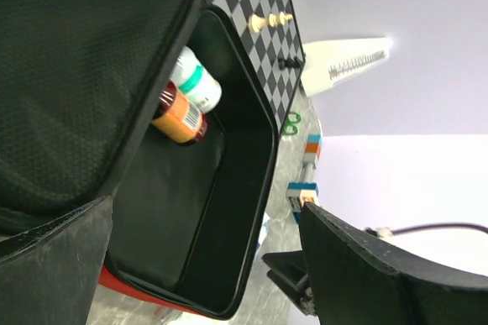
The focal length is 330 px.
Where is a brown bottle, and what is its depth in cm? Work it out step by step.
Pixel: (179, 119)
Endpoints: (164, 132), (192, 103)
Apparent span = √((192 − 164)² + (132 − 103)²) = 40 px
True span ≈ 4.0 cm
Distance from the camera = focal length × true span ÷ apparent span = 330 × 4.0 ÷ 40 = 33.0 cm
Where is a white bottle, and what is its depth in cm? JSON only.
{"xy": [191, 78], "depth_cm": 33.1}
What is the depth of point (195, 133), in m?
0.338
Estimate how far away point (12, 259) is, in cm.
8.0
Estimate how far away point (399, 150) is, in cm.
93.4
